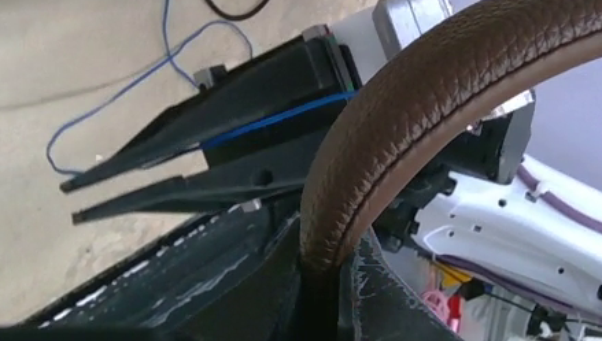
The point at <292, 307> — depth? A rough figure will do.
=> 9 cm.
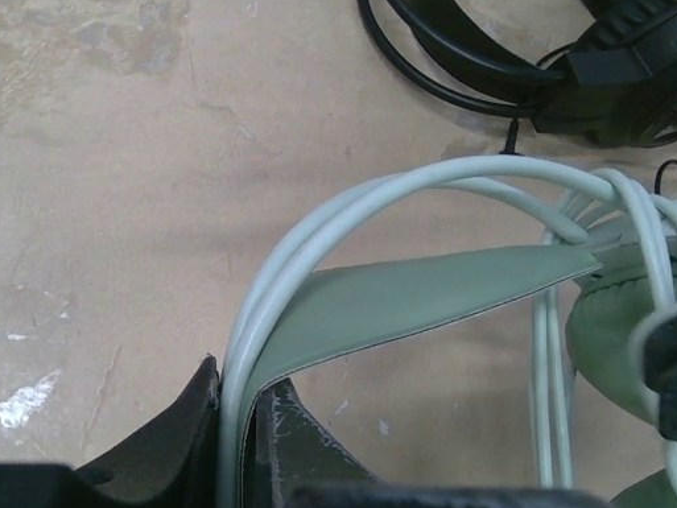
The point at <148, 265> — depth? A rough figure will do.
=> 25 cm.
